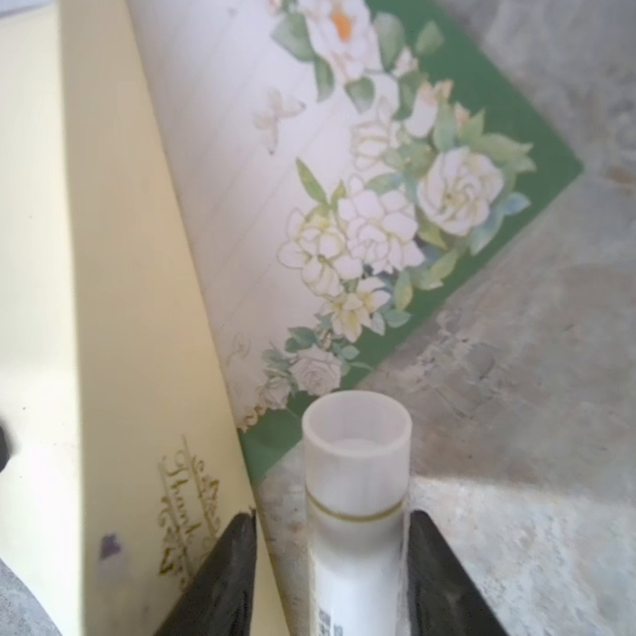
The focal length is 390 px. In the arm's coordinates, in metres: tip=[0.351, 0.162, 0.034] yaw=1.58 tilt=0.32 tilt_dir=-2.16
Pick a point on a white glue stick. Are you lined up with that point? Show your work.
White glue stick: pixel (364, 522)
Where the gripper would land: (318, 537)
Gap right in the picture ≈ 0.011 m
Gap up in the picture ≈ 0.009 m
Picture right, in the arm's axes = (cos(yaw), sin(yaw)) = (cos(1.58), sin(1.58)) = (-0.009, 1.000)
Picture up, in the arm's axes = (-sin(yaw), cos(yaw)) = (-1.000, -0.009)
Move = gap right × picture right + gap up × picture up = 0.011 × (-0.009, 1.000) + 0.009 × (-1.000, -0.009) = (-0.009, 0.011) m
Target = tip + move = (0.351, 0.162) + (-0.009, 0.011) = (0.342, 0.173) m
Length of the move = √((-0.009)² + 0.011²) = 0.014 m
Lined up (within 0.02 m)? 0.014 < 0.02, so yes
